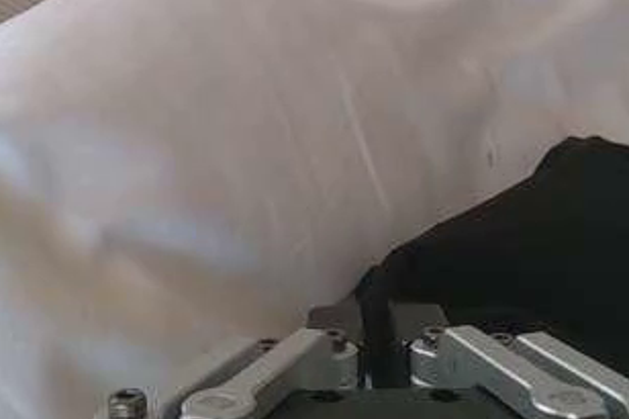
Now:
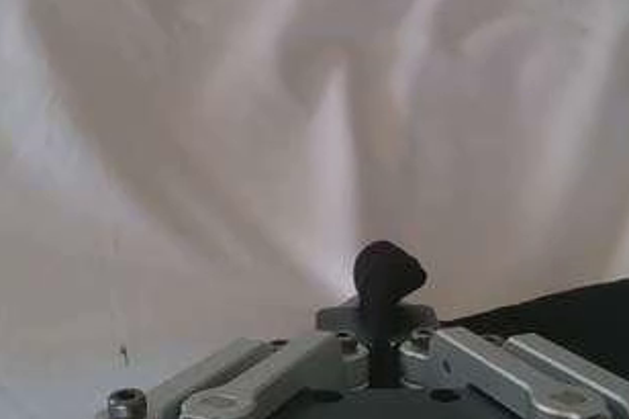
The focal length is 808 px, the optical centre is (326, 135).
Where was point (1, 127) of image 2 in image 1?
[444, 4]
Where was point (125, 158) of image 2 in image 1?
[510, 48]
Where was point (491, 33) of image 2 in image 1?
out of view
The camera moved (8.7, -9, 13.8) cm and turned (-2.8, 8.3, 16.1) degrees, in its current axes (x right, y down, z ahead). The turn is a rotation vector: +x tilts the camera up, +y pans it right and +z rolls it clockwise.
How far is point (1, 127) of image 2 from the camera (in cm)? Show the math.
Same point in image 1: (444, 4)
Lens distortion: small
Corrected for the turn = (444, 4) rotated by (2.8, -8.3, -16.1) degrees = (282, -47)
Shift in x = 282 - 1 = 281 px
Pixels from centre = 282 - 326 = -44 px
Depth = (focal length * move right - pixels from centre * move ahead) / shift = (808 * 8.7 - (-44) * 13.8) / 281 = (7029.6 - (-607.2)) / 281 = 7636.8 / 281 = 27.2 cm
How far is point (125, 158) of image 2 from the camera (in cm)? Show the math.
Same point in image 1: (510, 48)
Lens distortion: small
Corrected for the turn = (510, 48) rotated by (2.8, -8.3, -16.1) degrees = (356, -21)
Shift in x = 356 - 125 = 231 px
Pixels from centre = 356 - 326 = 30 px
Depth = (focal length * move right - pixels from centre * move ahead) / shift = (808 * 8.7 - 30 * 13.8) / 231 = (7029.6 - 414) / 231 = 6615.6 / 231 = 28.6 cm
